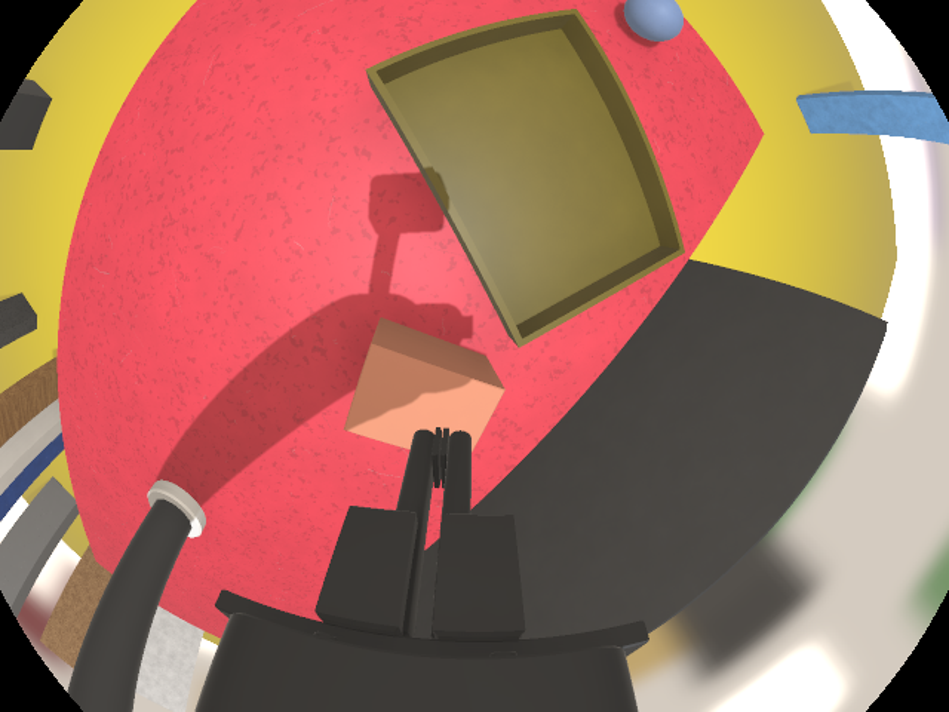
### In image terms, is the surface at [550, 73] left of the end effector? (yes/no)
No

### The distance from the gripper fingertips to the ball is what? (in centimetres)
35.9 cm

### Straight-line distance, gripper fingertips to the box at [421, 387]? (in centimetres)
8.8 cm

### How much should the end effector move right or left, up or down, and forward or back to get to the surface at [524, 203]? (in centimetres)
Right: 4.9 cm; up: 9.1 cm; forward: 16.1 cm

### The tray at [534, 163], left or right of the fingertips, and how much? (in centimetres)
Right: 5.8 cm

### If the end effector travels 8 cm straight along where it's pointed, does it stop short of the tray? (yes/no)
Yes

